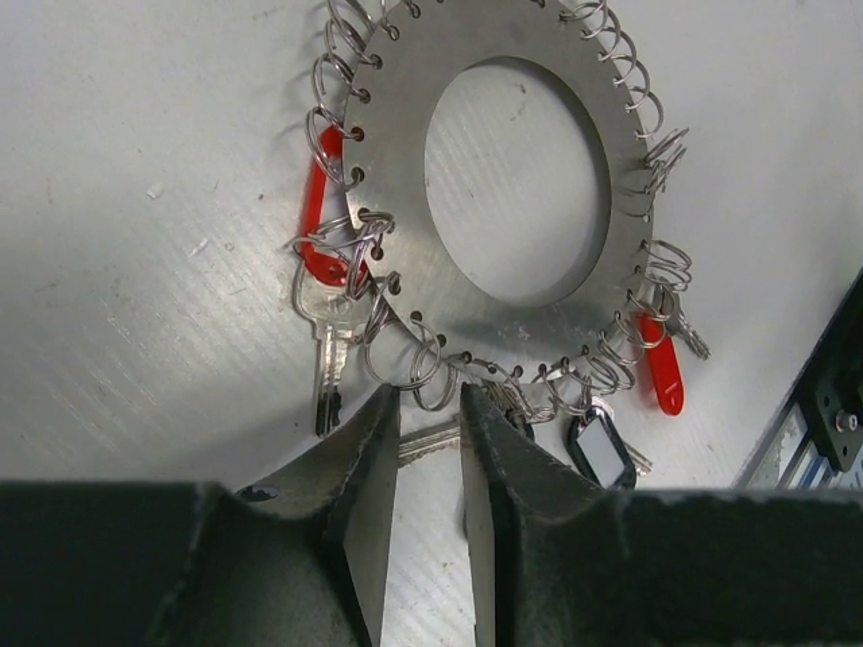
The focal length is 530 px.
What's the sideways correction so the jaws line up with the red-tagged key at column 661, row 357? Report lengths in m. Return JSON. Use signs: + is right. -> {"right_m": 0.096}
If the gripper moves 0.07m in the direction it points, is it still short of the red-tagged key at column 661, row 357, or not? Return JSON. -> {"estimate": false}
